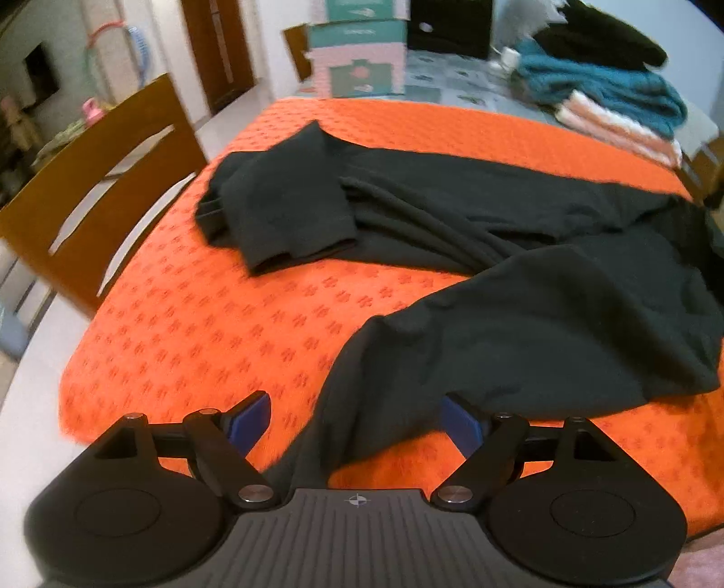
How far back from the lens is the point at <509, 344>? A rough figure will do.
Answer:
23 cm
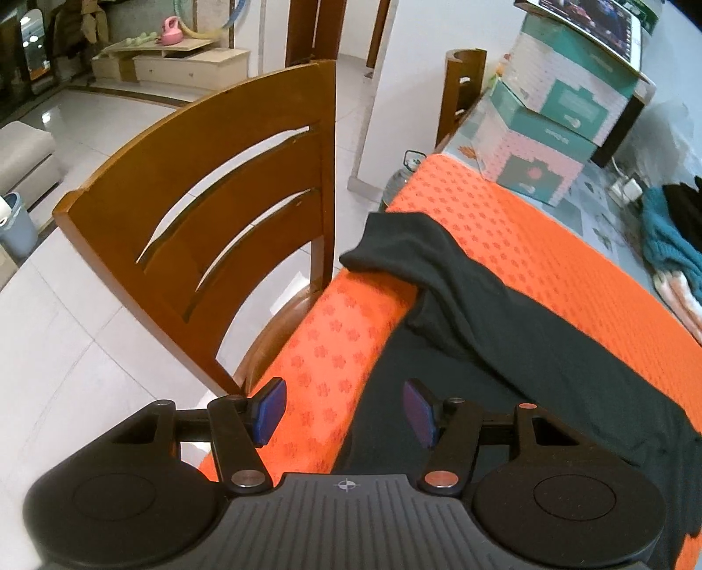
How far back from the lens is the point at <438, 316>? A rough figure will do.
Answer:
29 cm
